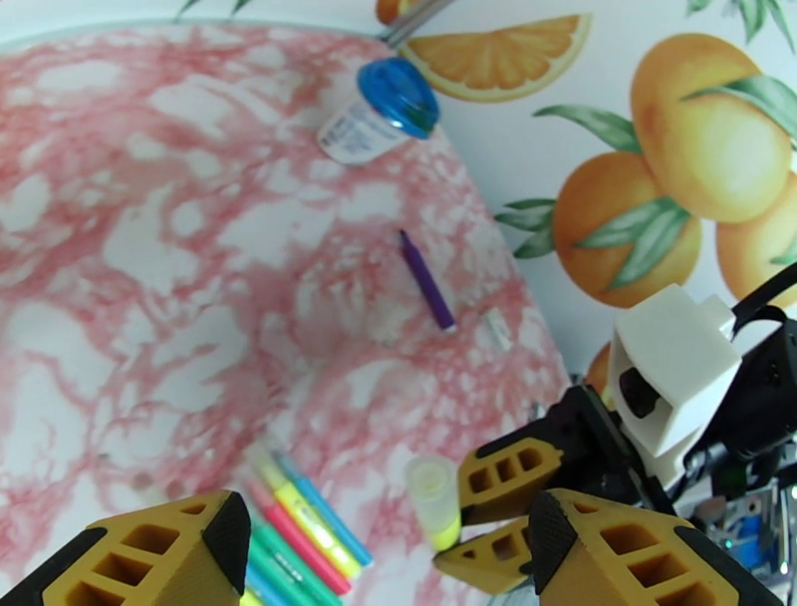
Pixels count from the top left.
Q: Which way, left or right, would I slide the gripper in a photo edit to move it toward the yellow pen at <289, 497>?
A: left
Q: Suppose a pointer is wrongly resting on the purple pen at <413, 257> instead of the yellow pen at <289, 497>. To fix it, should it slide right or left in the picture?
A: left
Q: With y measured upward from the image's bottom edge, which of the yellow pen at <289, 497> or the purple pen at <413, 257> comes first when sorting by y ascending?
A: the yellow pen
